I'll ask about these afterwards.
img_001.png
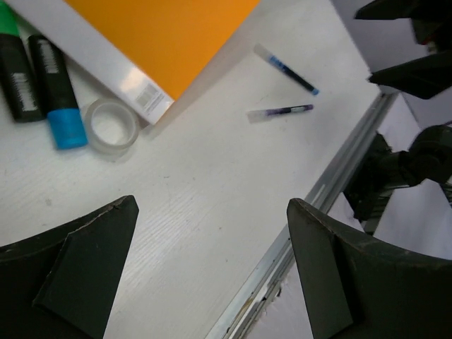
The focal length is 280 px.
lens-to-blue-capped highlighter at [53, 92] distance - 23.9 cm
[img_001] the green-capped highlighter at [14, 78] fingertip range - 20.3 cm
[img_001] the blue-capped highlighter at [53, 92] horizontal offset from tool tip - 14.1 cm to the left
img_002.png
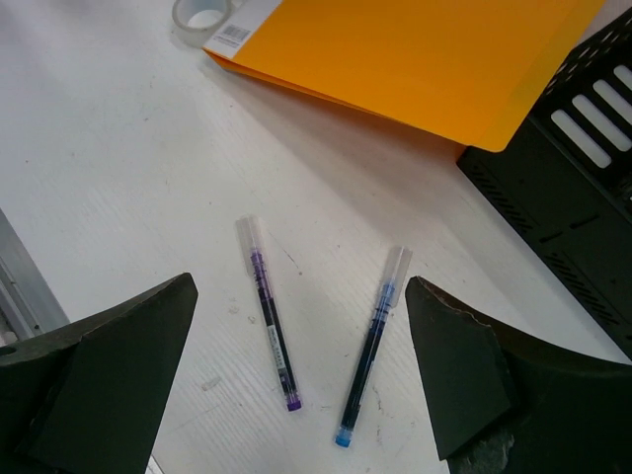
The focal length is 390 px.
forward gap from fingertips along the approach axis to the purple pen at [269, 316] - 5.0 cm
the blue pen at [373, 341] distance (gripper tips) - 13.5 cm
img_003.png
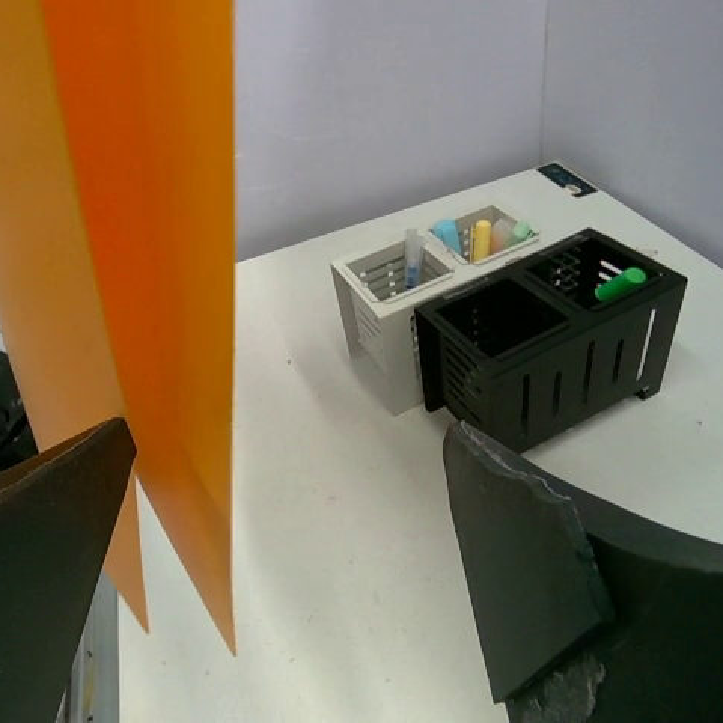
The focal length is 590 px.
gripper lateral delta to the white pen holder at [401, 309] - 8.3 cm to the right
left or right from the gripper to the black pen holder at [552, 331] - Right
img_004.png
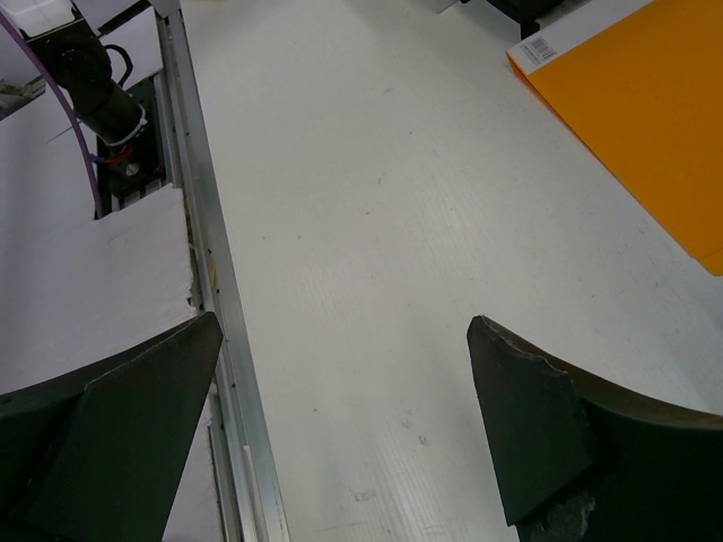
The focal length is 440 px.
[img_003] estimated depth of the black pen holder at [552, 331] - 44.6 cm
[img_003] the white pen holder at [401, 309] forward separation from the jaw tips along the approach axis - 28.2 cm
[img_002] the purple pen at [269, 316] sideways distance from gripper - 2.7 cm to the left
